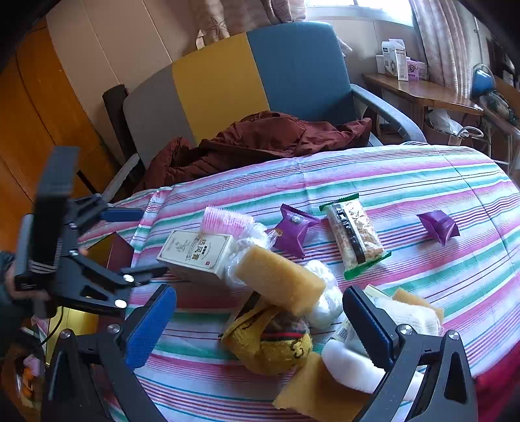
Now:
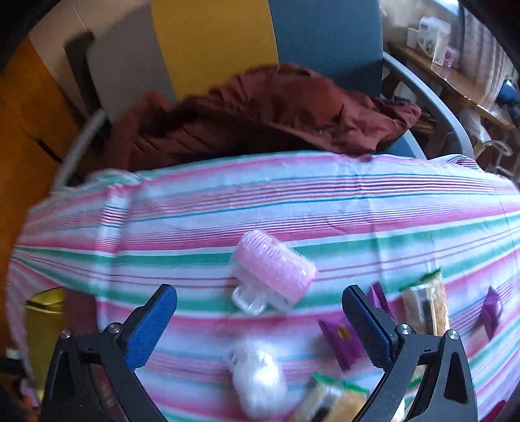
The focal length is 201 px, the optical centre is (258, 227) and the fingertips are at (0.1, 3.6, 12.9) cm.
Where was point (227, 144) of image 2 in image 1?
[229, 166]
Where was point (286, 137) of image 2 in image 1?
[261, 155]
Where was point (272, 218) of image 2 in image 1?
[245, 190]
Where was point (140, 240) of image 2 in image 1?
[170, 212]
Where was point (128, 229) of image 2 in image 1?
[163, 210]
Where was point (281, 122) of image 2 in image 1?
[260, 148]
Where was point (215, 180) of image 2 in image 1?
[217, 179]
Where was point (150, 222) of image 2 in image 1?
[177, 204]
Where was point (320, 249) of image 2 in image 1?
[270, 198]
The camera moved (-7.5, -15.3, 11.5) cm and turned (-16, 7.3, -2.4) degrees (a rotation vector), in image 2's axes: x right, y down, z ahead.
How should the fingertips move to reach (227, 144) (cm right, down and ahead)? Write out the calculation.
Match in image 1: (229, 166)
Lens distortion: small
Corrected for the turn = (229, 166) rotated by (16, -7.3, 2.4) degrees = (200, 92)
Disparity in y = 92 - 144 = -52 px
Pixels from centre = 92 - 227 = -135 px
Depth = (focal length · move down - pixels from centre · move ahead) / disparity = (201 · (-15.3) - (-135) · 11.5) / (-52) = (-3075.3 - (-1552.5)) / (-52) = -1522.8 / (-52) = 29.3 cm
Right of the camera ≈ -5.0 cm
Down from the camera ≈ -13.0 cm
Offset = (right, down, depth) - fingertips = (-5.0, -13.0, 29.3) - (0.1, 3.6, 12.9) = (-5.1, -16.6, 16.4) cm
Between the fingers? no
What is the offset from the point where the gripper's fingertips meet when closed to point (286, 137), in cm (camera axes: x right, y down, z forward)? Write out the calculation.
Match in image 1: (261, 155)
Lens distortion: small
Corrected for the turn = (261, 155) rotated by (16, -7.3, 2.4) degrees = (238, 81)
Disparity in y = 81 - 137 = -56 px
Pixels from centre = 81 - 227 = -146 px
Depth = (focal length · move down - pixels from centre · move ahead) / disparity = (201 · (-15.3) - (-146) · 11.5) / (-56) = (-3075.3 - (-1679)) / (-56) = -1396.3 / (-56) = 24.9 cm
Right of the camera ≈ 3.8 cm
Down from the camera ≈ -12.1 cm
Offset = (right, down, depth) - fingertips = (3.8, -12.1, 24.9) - (0.1, 3.6, 12.9) = (3.7, -15.7, 12.0) cm
Between the fingers? no
